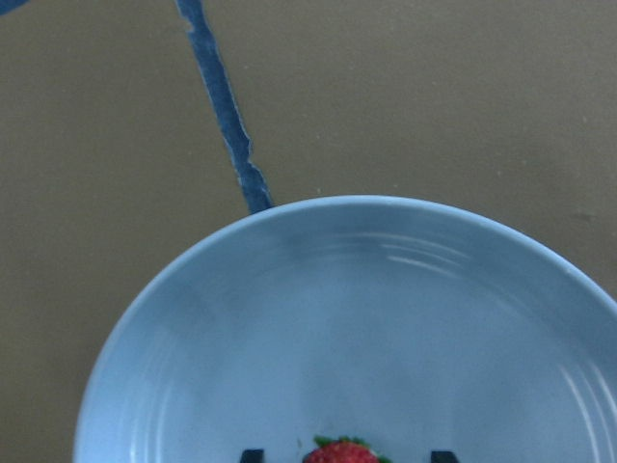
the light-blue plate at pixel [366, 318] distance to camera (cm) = 15.9
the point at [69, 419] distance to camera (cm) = 18.5
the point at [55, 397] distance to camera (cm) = 18.6
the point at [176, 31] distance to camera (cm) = 17.4
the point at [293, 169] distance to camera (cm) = 16.7
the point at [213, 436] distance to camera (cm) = 16.7
